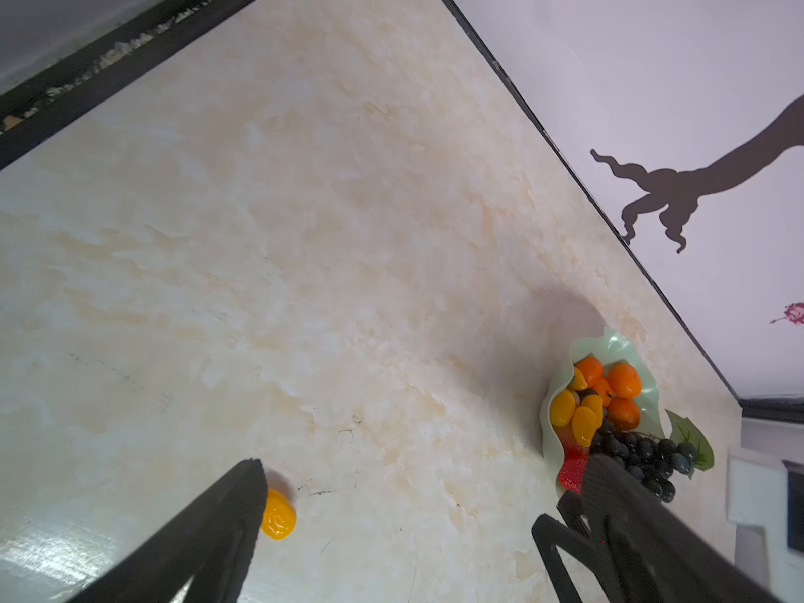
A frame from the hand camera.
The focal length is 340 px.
### From the tips of the fingers, how far is it to the bowl seen at (607, 344)? Tell me briefly.
roughly 42.2 cm

### what's the forward distance to the grapes seen at (643, 455) from the fingertips along the gripper's axis
Tell me briefly.
21.7 cm ahead.

### From the wrist camera, does the grapes seen at (643, 455) show up left or right of the gripper? Tell me briefly.
The grapes seen at (643, 455)? right.

